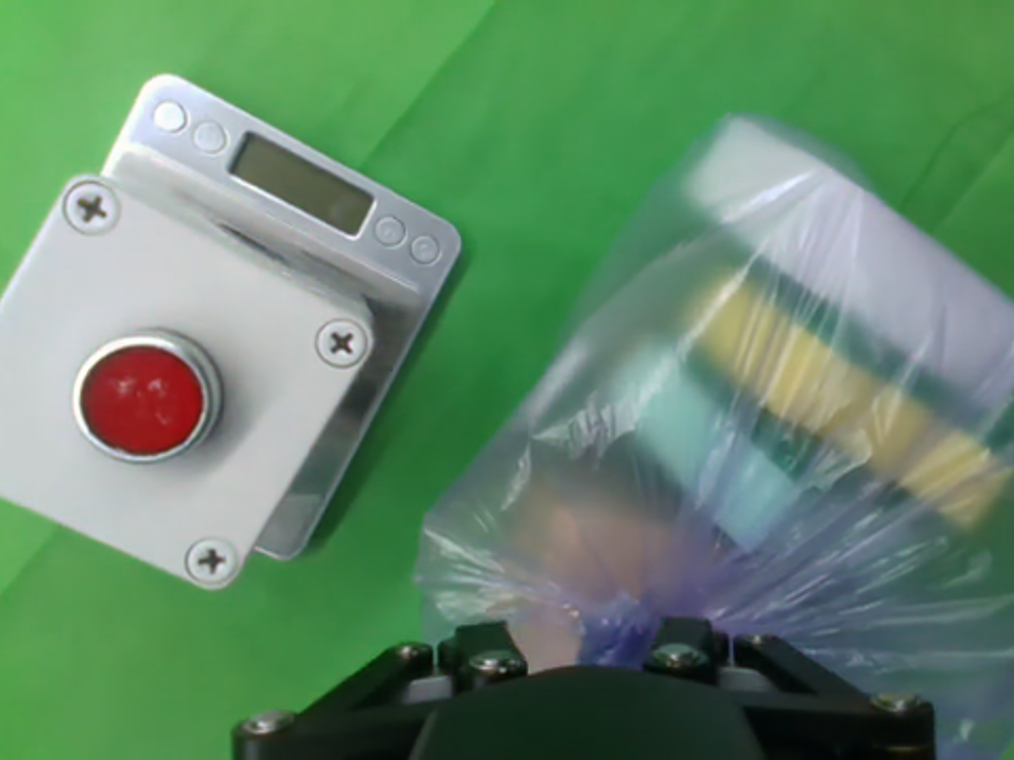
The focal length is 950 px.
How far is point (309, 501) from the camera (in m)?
0.318
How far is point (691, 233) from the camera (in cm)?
27.4
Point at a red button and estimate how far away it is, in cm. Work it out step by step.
Pixel: (142, 391)
Opposite edges: (142, 347), (142, 457)
Span in the image = 457 - 347 = 110 px
Physical span ≈ 2.4 cm
Distance = focal length × physical span / span in the image = 950 × 2.4 / 110 = 20.7 cm
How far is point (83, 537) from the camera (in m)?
0.313
